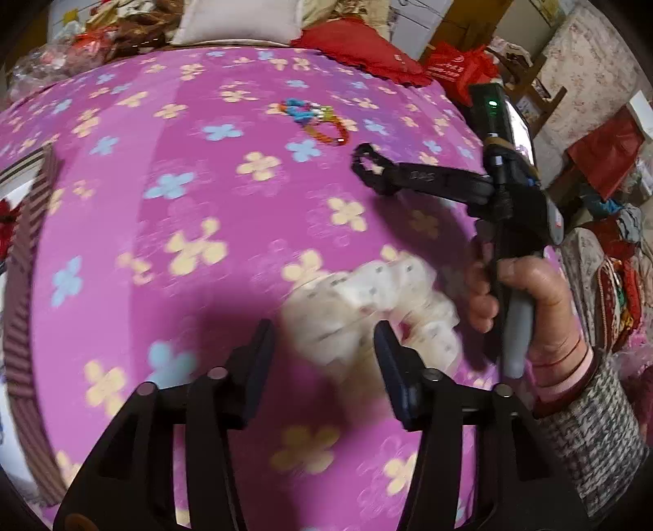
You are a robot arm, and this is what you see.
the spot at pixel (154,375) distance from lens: 11.8 cm.
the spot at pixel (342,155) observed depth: 26.4 cm.
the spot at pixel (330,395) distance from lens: 14.7 cm.
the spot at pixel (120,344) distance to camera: 11.7 cm.
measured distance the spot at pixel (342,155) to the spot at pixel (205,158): 14.9 cm.
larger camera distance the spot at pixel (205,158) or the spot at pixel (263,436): The spot at pixel (205,158).
